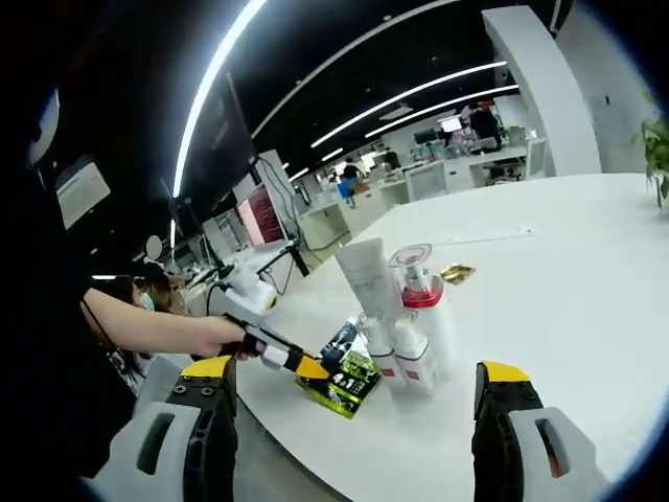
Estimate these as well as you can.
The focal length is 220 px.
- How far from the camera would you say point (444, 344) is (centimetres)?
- 20.5 centimetres
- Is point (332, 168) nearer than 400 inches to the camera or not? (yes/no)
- Yes
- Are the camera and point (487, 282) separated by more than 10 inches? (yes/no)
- Yes
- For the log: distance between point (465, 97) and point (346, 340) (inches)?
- 251.7 inches
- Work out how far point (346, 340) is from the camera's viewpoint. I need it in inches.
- 14.2 inches
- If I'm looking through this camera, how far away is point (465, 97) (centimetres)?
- 391.8 centimetres
